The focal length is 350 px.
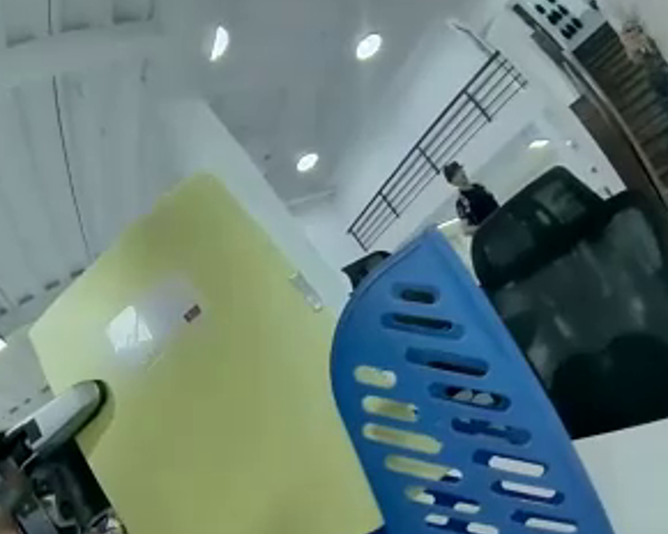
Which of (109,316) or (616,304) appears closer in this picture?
(109,316)

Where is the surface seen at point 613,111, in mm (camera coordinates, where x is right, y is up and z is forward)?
(2825, 1804, 3095)

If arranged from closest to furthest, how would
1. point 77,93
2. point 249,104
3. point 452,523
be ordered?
point 452,523, point 77,93, point 249,104

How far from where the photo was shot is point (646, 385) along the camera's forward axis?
56.5 cm

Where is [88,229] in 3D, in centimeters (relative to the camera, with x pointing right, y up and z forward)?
(-174.5, 36.1, 229.0)

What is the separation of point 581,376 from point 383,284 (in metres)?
0.776

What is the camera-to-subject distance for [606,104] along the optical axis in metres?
3.174

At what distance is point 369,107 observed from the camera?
265.81 inches

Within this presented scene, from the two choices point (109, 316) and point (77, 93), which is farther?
point (77, 93)

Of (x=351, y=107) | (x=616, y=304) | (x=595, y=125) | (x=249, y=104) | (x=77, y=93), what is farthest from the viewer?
(x=351, y=107)

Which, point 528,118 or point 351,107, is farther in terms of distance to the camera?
point 351,107

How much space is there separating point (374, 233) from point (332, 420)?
7610 millimetres

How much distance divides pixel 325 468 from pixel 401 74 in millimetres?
7298

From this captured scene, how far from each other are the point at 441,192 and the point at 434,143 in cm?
89.0

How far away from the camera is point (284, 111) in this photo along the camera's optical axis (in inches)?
216.77

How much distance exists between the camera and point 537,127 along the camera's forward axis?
522.1 cm

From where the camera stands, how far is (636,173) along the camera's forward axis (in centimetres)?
190.2

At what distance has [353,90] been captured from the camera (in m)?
6.064

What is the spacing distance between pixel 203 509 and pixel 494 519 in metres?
0.205

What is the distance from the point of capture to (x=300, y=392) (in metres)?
0.227

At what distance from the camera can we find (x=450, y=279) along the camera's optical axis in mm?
184

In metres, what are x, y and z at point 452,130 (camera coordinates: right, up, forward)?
(2.059, 2.510, 6.158)

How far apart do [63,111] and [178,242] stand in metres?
1.986
